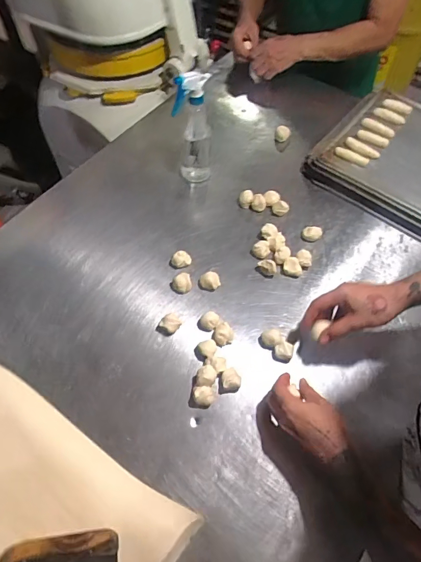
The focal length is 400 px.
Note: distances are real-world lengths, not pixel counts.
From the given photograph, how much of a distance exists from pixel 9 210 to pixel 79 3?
3.879 feet

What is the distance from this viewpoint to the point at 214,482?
59.3cm

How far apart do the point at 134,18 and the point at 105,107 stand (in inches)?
9.31

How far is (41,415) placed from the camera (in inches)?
24.12

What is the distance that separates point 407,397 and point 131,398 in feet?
1.511

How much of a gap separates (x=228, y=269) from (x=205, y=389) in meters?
0.248

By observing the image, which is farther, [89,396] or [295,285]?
[295,285]

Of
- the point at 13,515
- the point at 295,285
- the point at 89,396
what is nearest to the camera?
the point at 13,515

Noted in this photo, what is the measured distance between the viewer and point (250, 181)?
0.929m

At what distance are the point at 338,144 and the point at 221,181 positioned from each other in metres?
0.265

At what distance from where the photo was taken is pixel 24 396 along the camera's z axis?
624 mm

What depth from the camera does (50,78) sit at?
115.2 centimetres

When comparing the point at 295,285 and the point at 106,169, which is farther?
the point at 106,169

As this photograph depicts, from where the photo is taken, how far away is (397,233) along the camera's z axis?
0.824m

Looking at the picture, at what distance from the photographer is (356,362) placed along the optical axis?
0.689 m

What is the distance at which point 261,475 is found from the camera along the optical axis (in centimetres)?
59.8

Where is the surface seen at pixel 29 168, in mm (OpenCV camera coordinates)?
(-853, -529, 1879)

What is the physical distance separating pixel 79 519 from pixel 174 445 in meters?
0.160

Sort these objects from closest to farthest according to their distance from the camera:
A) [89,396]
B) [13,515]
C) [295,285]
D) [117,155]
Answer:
[13,515]
[89,396]
[295,285]
[117,155]

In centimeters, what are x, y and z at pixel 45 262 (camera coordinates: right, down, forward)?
(-32.3, -3.6, 78.2)

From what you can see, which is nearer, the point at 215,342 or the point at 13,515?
the point at 13,515

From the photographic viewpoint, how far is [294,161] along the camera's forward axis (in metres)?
0.945

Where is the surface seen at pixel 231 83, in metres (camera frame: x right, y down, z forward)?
(0.059, -0.560, 1.131)
